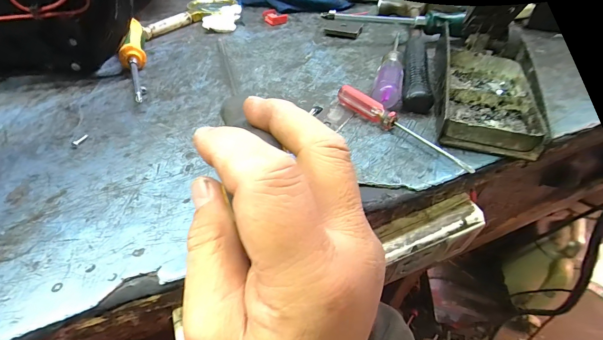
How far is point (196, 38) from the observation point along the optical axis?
0.37 m

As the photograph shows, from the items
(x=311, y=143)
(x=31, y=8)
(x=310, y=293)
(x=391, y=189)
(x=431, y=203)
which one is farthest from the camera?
(x=31, y=8)

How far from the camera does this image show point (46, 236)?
0.17 m

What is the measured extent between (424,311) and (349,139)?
0.76 m

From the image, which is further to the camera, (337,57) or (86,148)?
(337,57)

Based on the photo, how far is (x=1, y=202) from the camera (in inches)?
7.58

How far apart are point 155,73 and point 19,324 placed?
234 mm

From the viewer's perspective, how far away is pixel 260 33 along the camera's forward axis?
387 mm

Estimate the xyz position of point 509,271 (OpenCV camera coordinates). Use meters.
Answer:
(0.651, 0.318, 0.972)

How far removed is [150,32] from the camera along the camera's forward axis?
0.36 m

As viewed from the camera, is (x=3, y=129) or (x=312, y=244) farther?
(x=3, y=129)

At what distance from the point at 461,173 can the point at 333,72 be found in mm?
164

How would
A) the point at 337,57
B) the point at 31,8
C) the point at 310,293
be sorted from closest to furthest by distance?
the point at 310,293 < the point at 31,8 < the point at 337,57

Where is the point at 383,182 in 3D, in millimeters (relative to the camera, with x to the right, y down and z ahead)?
(53, 8, 199)

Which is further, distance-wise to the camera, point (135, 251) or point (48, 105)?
point (48, 105)

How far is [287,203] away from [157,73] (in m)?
0.27

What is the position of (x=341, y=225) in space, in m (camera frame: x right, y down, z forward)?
(0.016, 0.022, 0.122)

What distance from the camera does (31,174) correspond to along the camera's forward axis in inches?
8.27

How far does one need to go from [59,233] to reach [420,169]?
0.22 m

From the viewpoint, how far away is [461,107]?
25.0 centimetres

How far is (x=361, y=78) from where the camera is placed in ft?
1.00

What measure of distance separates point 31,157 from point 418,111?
0.29 meters

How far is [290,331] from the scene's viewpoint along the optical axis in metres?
0.10
